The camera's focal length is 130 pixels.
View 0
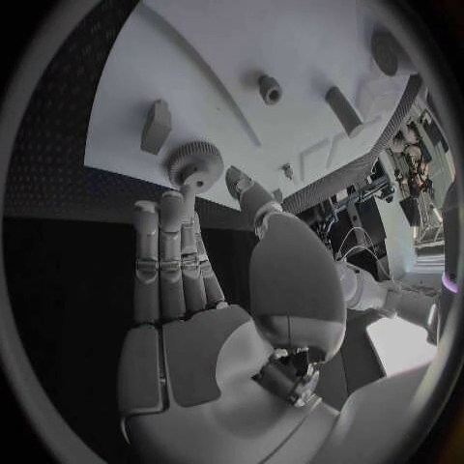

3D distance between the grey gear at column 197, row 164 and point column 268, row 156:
10.1 cm.
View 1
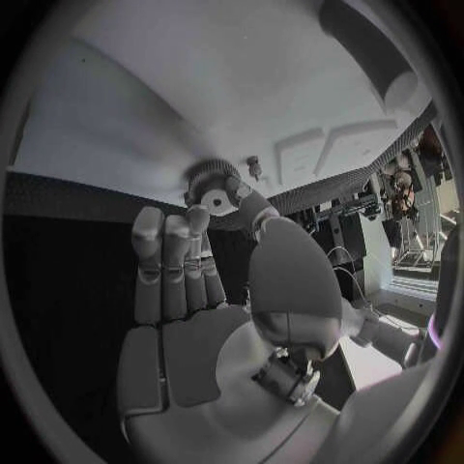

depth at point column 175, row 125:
7.3 cm.
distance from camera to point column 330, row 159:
14.8 cm.
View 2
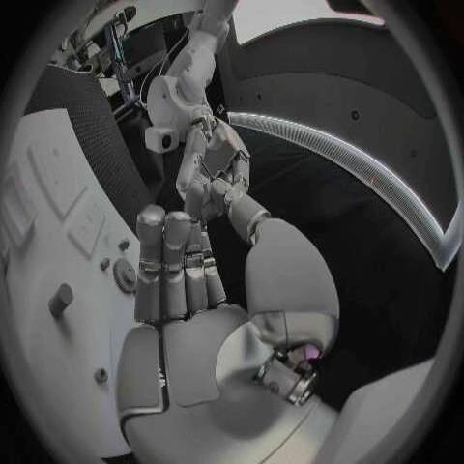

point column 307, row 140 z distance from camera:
101.1 cm.
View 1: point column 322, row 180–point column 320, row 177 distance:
4.3 cm.
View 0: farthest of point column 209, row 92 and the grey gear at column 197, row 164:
The grey gear at column 197, row 164.
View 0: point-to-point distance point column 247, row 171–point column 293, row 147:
7.1 cm.
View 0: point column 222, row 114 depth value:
9.1 cm.
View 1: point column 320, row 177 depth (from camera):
21.6 cm.
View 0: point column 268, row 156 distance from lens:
16.3 cm.
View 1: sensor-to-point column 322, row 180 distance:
24.6 cm.
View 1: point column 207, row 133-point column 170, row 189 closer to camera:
Point column 207, row 133.
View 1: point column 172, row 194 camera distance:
16.4 cm.
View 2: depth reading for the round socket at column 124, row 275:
20.6 cm.
